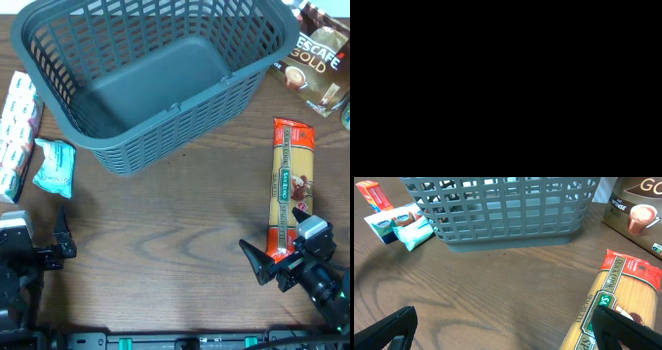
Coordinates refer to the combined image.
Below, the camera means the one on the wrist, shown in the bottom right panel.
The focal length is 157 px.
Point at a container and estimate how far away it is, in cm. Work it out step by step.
Location: (508, 210)
Endpoints: (422, 214), (583, 214)
Span in the image = 583 − 422 = 161 px
Physical span ≈ 32.5 cm
Depth = focal length × physical span ÷ span in the image = 157 × 32.5 ÷ 161 = 31.7 cm
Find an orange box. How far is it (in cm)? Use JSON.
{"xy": [374, 195], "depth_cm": 42.8}
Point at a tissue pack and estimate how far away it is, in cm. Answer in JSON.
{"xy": [385, 225], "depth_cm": 43.0}
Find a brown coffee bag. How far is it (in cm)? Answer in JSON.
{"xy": [638, 210], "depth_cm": 31.5}
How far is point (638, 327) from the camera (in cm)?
6.7
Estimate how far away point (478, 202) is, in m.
0.28
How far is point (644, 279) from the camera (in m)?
0.24
